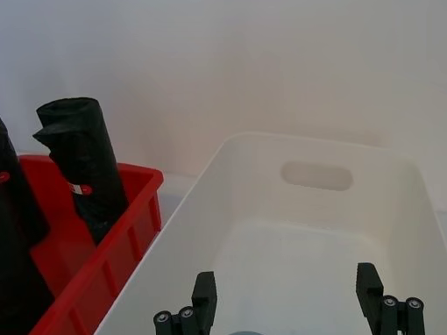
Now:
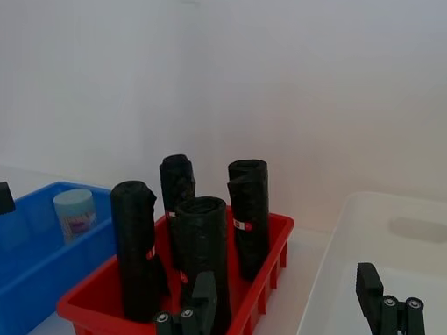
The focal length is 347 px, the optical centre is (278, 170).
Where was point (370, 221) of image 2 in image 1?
[258, 169]
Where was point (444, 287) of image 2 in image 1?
[344, 239]
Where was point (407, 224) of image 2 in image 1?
[302, 171]
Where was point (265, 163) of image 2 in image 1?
[95, 101]
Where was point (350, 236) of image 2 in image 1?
[233, 189]
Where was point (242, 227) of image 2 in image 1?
[78, 191]
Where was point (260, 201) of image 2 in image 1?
[96, 155]
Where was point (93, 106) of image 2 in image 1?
out of view
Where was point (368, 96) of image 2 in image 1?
[250, 5]
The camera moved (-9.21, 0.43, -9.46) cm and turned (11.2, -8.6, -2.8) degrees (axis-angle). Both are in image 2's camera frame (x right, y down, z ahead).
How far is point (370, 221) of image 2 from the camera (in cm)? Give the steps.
In image 1: (258, 169)
Lens distortion: small
With the camera's turn undone = (258, 169) rotated by (-11.2, 8.6, 2.8) degrees = (309, 238)
Shift in x = 309 - 370 = -61 px
Pixels from centre = 309 - 278 = 31 px
Depth = (focal length × move right - pixels from centre × move ahead) / shift = (347 × (-9.21) - 31 × (-9.46)) / (-61) = (-3195.87 - (-293.26)) / (-61) = -2902.61 / (-61) = 47.6 cm
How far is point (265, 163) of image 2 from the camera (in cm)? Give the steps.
In image 1: (95, 101)
Lens distortion: small
With the camera's turn undone = (95, 101) rotated by (-11.2, 8.6, 2.8) degrees = (162, 165)
Shift in x = 162 - 265 = -103 px
Pixels from centre = 162 - 278 = -116 px
Depth = (focal length × move right - pixels from centre × move ahead) / shift = (347 × (-9.21) - (-116) × (-9.46)) / (-103) = (-3195.87 - 1097.36) / (-103) = -4293.23 / (-103) = 41.7 cm
